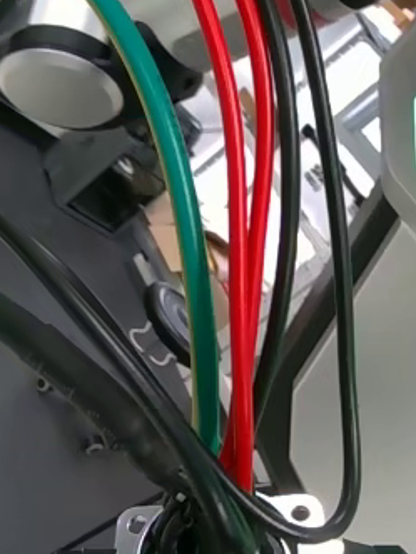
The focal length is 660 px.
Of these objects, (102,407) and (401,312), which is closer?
(102,407)

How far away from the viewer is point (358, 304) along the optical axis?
0.711ft

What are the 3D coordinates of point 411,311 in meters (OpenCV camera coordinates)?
(0.062, 0.010, 0.198)

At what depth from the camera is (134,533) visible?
107 millimetres

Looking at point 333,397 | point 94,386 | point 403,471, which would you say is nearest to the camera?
point 94,386

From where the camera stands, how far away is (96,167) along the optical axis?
2786mm

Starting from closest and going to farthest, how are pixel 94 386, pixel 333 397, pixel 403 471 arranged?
pixel 94 386 → pixel 403 471 → pixel 333 397

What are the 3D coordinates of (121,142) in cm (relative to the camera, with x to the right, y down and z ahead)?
(-35.7, -56.0, 274.4)

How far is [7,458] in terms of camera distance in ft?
5.761

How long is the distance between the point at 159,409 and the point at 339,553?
0.141 feet

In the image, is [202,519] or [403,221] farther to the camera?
[403,221]

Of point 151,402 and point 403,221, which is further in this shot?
point 403,221

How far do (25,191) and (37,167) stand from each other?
0.262 meters

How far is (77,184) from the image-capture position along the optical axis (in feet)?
9.246

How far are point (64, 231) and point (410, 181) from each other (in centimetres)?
259.3

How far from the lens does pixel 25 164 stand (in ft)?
9.170

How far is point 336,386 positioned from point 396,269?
45mm

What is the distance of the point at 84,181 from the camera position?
9.190ft

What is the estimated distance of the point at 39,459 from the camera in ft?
6.073

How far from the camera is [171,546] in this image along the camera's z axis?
3.82 inches

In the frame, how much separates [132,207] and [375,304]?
113.41 inches

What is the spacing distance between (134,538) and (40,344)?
0.129 feet

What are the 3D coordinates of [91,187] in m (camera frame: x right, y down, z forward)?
(-0.494, -0.382, 2.821)
